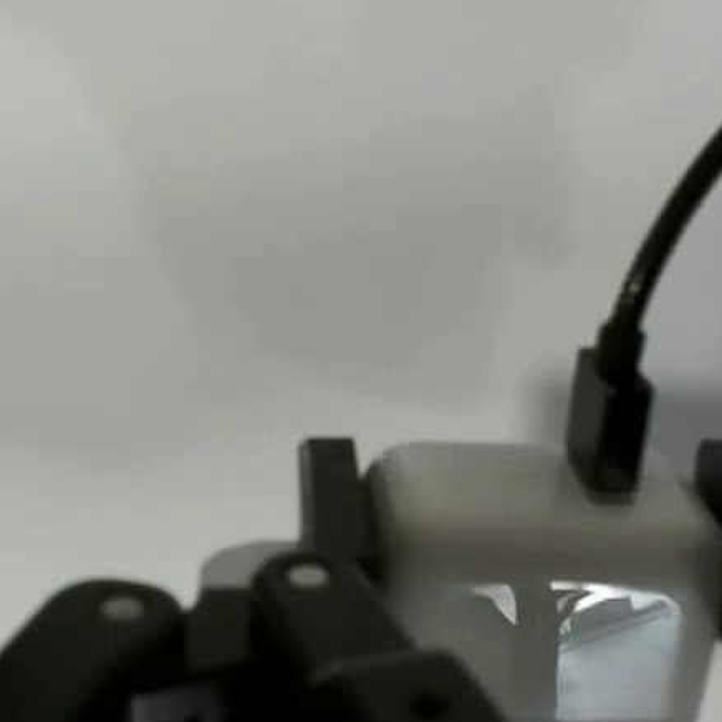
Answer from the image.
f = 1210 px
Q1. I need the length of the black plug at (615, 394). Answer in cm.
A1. ~2.2 centimetres

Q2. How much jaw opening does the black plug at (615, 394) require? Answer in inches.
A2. ~0.4 inches

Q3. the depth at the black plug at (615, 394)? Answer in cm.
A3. ~15.3 centimetres

